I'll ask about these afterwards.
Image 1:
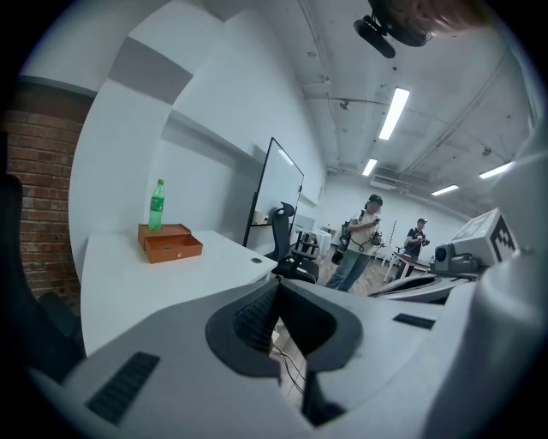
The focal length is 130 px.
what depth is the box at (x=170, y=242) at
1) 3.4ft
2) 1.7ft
2) 1.7ft
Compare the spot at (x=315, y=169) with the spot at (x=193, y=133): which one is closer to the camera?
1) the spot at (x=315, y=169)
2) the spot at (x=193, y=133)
2) the spot at (x=193, y=133)
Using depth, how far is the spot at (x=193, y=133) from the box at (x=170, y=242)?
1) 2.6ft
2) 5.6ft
1) 2.6ft
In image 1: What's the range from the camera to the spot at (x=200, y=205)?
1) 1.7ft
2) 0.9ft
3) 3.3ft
3) 3.3ft
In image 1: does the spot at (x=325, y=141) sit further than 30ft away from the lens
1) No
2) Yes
1) No
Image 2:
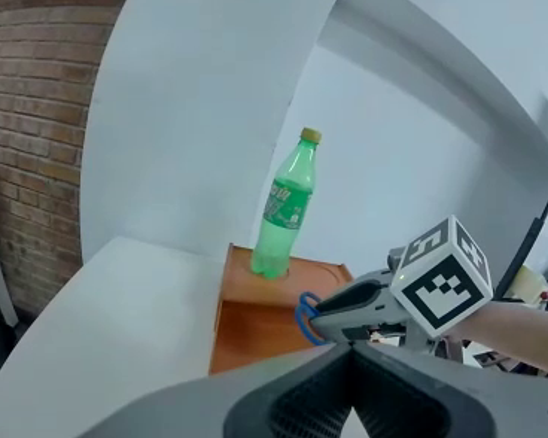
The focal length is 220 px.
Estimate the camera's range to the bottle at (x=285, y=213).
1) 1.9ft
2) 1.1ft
2) 1.1ft
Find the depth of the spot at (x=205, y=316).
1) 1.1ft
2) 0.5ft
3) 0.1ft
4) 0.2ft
1) 1.1ft
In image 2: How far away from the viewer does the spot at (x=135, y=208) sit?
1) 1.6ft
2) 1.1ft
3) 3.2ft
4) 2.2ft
1) 1.6ft
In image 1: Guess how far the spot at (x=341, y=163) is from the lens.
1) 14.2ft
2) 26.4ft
1) 14.2ft
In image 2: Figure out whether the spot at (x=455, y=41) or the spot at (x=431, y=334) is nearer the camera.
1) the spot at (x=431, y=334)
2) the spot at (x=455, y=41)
1) the spot at (x=431, y=334)
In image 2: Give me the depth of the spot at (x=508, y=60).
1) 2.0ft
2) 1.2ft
2) 1.2ft
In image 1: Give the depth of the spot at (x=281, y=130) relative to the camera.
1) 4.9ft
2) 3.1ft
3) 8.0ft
1) 4.9ft
